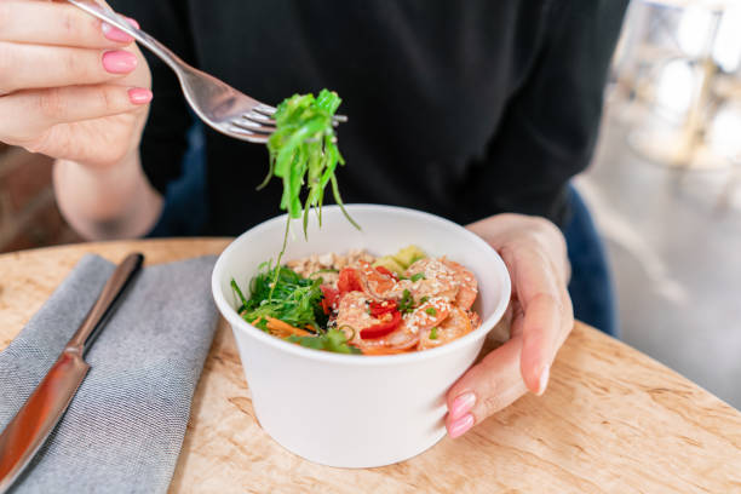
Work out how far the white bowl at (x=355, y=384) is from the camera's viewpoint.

329 mm.

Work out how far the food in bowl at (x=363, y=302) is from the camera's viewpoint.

373 mm.

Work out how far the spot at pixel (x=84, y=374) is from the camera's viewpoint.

382 mm.

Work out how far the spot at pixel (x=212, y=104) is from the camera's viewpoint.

377 mm.

